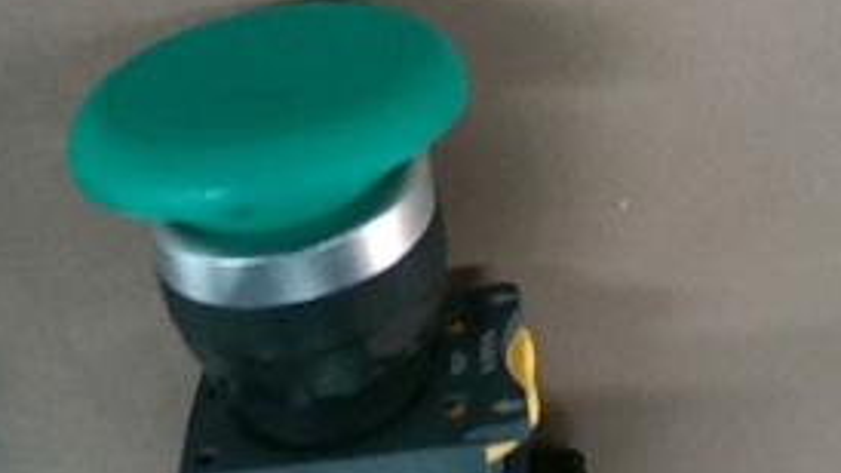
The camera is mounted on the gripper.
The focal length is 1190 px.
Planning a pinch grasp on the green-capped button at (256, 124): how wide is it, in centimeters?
3.8 cm.

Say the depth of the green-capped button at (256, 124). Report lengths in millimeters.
113 mm.

